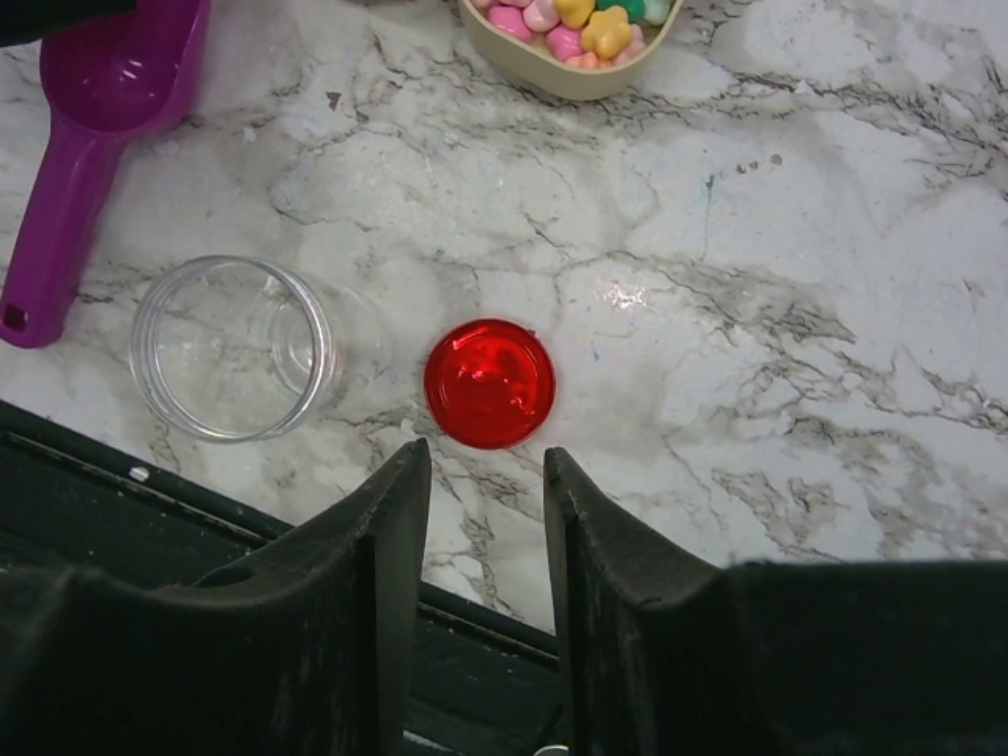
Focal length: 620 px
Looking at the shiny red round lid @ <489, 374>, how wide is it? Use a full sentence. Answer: Edge to edge, the shiny red round lid @ <489, 374> spans 2.5 inches.
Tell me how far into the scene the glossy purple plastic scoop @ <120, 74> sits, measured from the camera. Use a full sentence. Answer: The glossy purple plastic scoop @ <120, 74> sits 11.3 inches from the camera.
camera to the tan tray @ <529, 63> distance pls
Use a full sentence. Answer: The z-distance from the camera to the tan tray @ <529, 63> is 10.8 inches.
